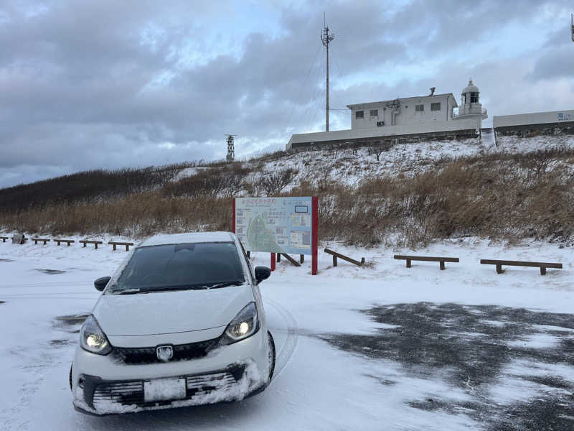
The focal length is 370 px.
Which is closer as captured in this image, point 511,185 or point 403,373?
point 403,373

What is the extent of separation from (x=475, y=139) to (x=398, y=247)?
907 inches

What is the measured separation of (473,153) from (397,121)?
57.3ft

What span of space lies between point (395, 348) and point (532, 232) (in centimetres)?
782

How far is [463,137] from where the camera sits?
102 feet

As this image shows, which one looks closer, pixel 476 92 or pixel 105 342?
pixel 105 342

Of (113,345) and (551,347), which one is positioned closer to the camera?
(113,345)

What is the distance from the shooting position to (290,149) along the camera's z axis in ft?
126

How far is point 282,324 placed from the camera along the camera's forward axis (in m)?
5.92

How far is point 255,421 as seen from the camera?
311 centimetres

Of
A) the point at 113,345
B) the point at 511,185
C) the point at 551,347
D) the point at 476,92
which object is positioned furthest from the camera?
the point at 476,92

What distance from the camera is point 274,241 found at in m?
10.3

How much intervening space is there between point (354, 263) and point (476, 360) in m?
5.76

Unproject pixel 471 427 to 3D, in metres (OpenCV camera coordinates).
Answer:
(1.46, 1.68, 2.96)

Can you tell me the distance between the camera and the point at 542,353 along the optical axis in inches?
179

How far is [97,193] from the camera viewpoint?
3547 centimetres

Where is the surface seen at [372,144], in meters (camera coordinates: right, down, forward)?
(7.60, -6.32, 33.34)

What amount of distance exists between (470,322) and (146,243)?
5.00m

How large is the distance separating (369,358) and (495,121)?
33603 mm

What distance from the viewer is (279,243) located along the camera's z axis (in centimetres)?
1025

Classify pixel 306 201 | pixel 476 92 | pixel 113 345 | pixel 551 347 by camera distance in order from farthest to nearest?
pixel 476 92, pixel 306 201, pixel 551 347, pixel 113 345

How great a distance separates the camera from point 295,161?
3206 centimetres

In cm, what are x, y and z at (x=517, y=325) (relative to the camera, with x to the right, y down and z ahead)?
(349, 166, 563)
